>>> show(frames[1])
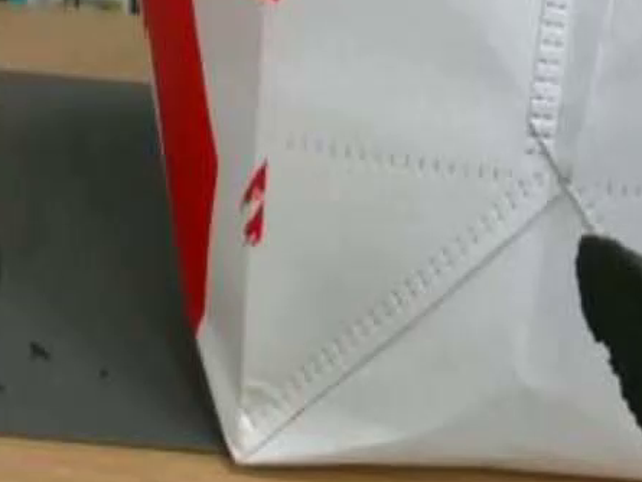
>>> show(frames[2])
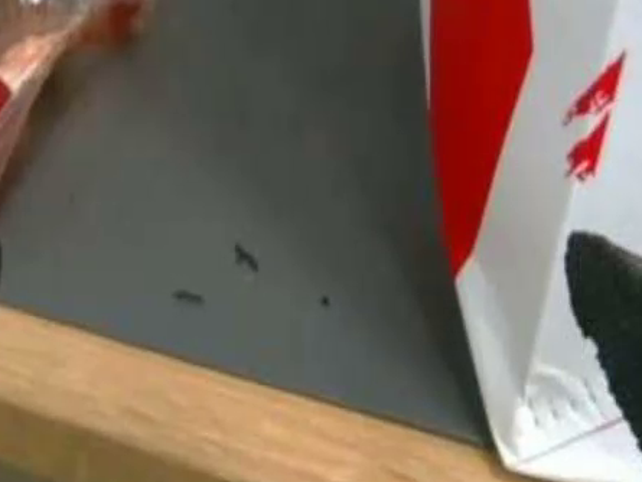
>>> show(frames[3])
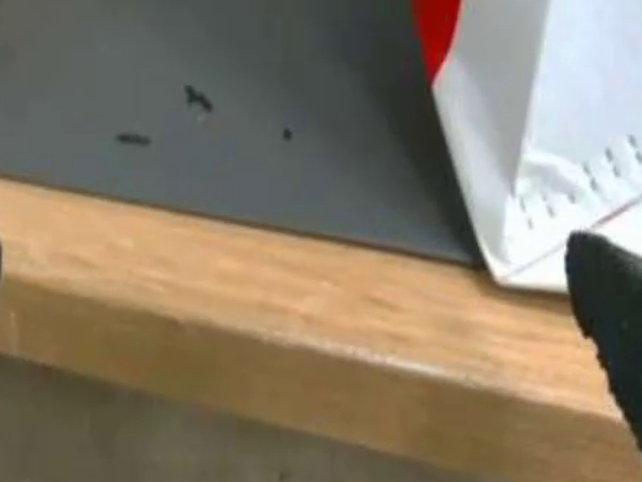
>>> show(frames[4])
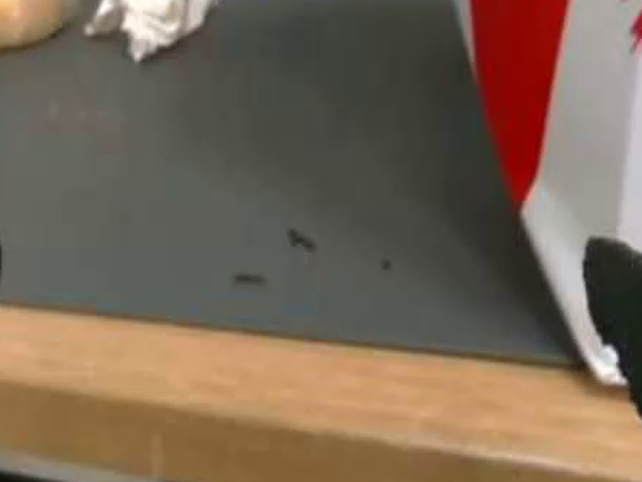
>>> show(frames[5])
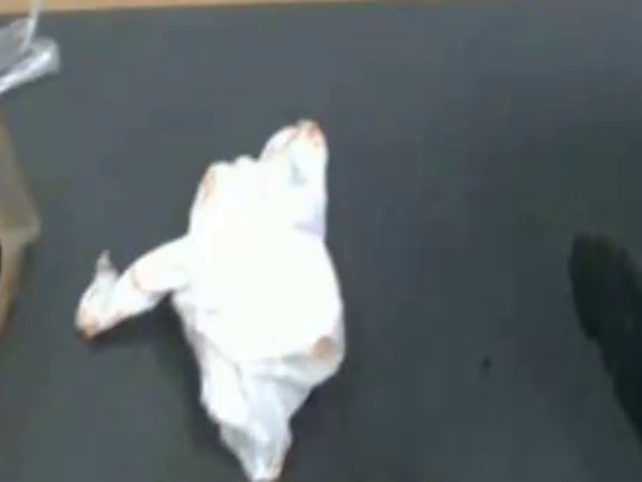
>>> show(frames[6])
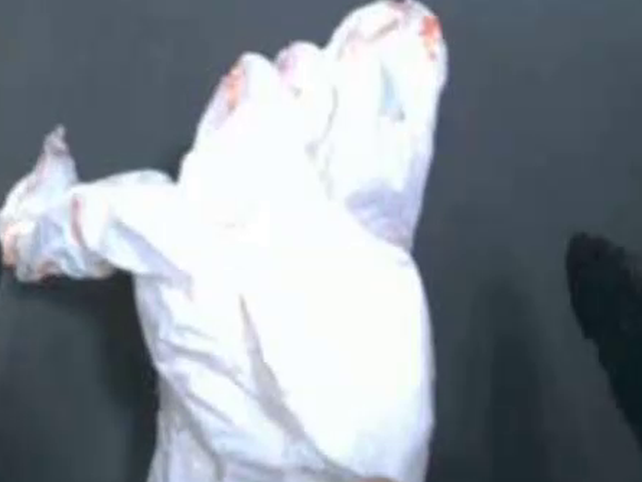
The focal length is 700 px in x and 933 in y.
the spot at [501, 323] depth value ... 13 cm
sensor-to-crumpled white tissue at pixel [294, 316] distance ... 9 cm
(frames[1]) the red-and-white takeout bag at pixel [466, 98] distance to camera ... 24 cm
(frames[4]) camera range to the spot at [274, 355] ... 22 cm
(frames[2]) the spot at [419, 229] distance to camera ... 29 cm
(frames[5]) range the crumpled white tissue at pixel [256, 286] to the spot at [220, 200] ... 2 cm
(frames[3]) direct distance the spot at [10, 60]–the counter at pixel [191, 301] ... 11 cm
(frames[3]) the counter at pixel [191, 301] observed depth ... 18 cm
